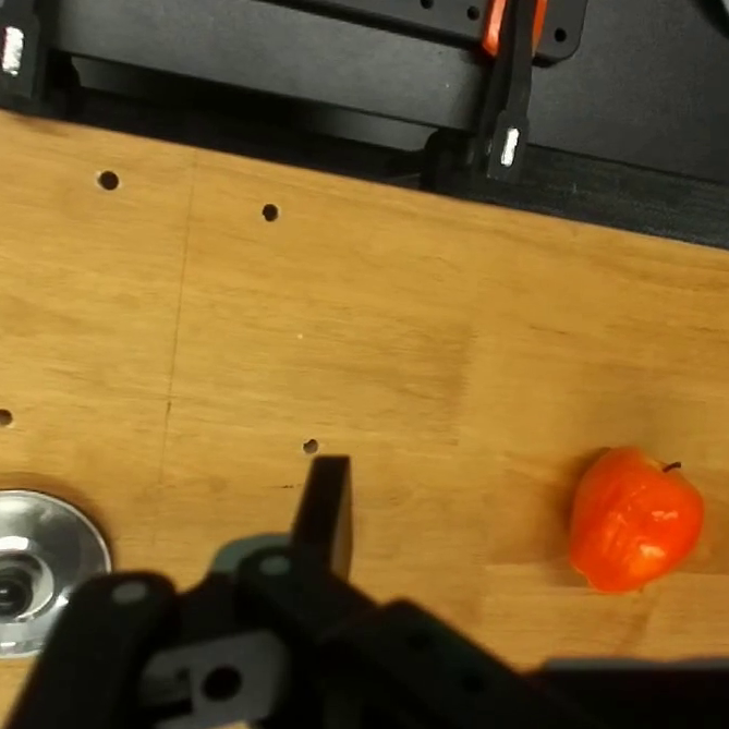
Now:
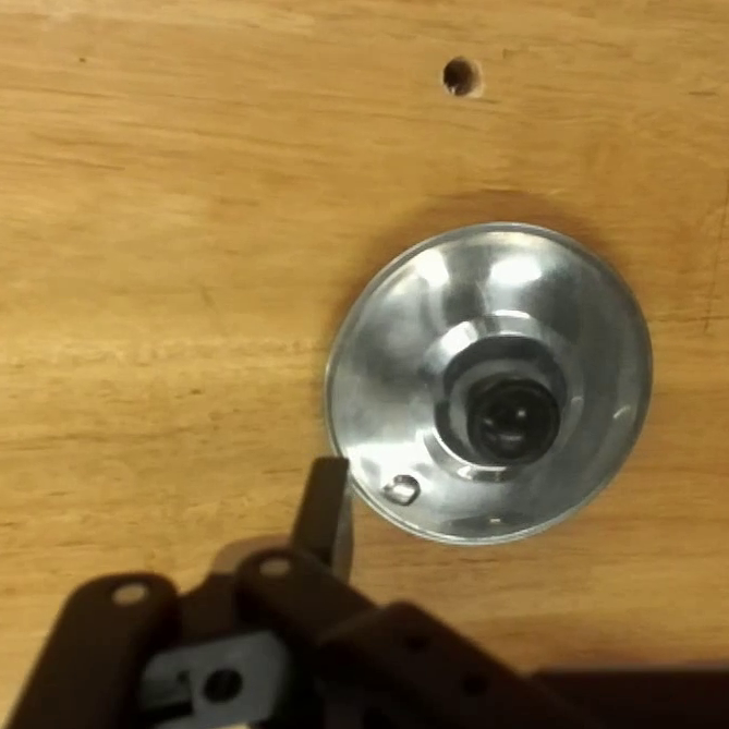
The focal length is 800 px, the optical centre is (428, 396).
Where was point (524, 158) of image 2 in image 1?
[39, 457]
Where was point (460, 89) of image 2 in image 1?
[3, 424]
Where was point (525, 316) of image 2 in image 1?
[27, 539]
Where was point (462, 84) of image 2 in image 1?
[5, 420]
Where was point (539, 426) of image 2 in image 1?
[19, 598]
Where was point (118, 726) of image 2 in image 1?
on the gripper
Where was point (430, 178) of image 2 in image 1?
out of view
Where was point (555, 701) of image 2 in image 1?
on the gripper
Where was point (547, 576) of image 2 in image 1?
hidden
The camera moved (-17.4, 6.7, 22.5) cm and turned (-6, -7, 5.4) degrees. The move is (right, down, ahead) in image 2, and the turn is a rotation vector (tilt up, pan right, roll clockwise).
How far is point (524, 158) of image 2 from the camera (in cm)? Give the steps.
In image 1: (39, 457)
Lens distortion: small
Without the rotation = (39, 457) rotated by (6, 7, -5.4) degrees = (158, 402)
Disparity in x = 158 - 524 = -366 px
Pixels from centre = 158 - 428 = -270 px
Depth = (focal length * move right - pixels from centre * move ahead) / disparity = (800 * (-17.4) - (-270) * 22.5) / (-366) = (-13920 - (-6075)) / (-366) = -7845 / (-366) = 21.4 cm
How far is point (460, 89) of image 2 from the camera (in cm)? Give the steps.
In image 1: (3, 424)
Lens distortion: small
Without the rotation = (3, 424) rotated by (6, 7, -5.4) degrees = (122, 374)
Disparity in x = 122 - 460 = -338 px
Pixels from centre = 122 - 428 = -306 px
Depth = (focal length * move right - pixels from centre * move ahead) / disparity = (800 * (-17.4) - (-306) * 22.5) / (-338) = (-13920 - (-6885)) / (-338) = -7035 / (-338) = 20.8 cm
